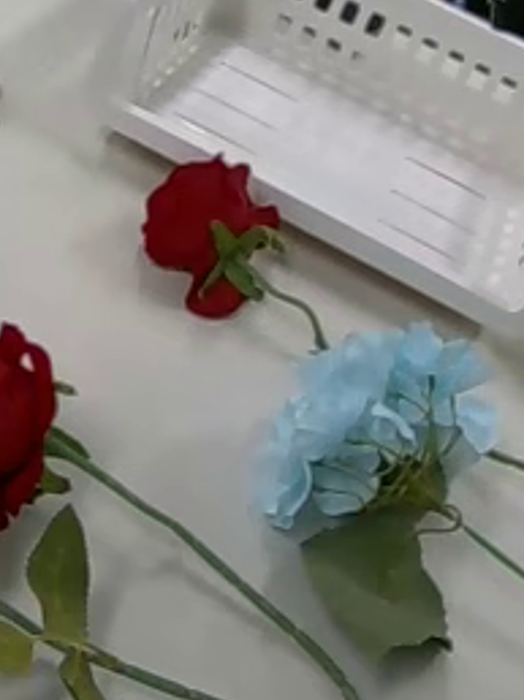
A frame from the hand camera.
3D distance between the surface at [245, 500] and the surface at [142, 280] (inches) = 7
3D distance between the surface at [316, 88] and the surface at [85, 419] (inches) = 18
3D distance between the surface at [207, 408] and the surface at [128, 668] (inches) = 7
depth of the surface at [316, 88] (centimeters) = 92
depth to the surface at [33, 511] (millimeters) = 542
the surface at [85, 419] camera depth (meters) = 0.59
